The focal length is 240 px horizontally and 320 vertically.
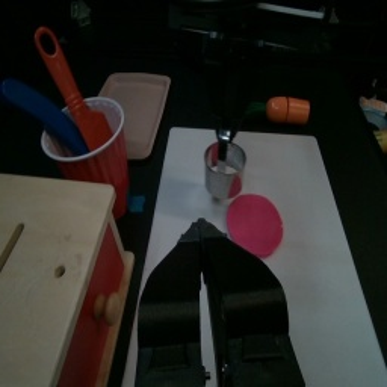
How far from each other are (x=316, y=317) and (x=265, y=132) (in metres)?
0.261

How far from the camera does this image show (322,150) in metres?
0.416

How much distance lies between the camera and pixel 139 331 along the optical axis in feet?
0.229

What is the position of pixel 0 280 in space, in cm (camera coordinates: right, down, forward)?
(-15.6, 5.2, 18.8)

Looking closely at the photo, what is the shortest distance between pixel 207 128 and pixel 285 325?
405mm

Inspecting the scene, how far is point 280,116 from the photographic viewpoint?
0.440 meters

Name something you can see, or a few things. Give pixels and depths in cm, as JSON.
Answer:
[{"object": "cutting board", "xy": [324, 265], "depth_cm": 30.4}, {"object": "box", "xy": [44, 228], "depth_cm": 21.3}]

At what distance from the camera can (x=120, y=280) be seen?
0.289 m

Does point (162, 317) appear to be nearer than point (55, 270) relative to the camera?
Yes

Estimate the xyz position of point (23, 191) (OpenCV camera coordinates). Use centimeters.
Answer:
(-17.2, -0.2, 23.6)

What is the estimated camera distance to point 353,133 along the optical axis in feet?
1.434

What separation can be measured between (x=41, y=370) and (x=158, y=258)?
6.68 inches

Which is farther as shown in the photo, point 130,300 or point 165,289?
point 130,300

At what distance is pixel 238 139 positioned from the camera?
435 mm

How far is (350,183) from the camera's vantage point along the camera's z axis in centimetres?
37.5

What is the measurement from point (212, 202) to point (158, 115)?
19.7cm

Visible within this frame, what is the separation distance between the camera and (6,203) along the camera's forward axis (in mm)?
229

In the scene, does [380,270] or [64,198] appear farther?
[380,270]
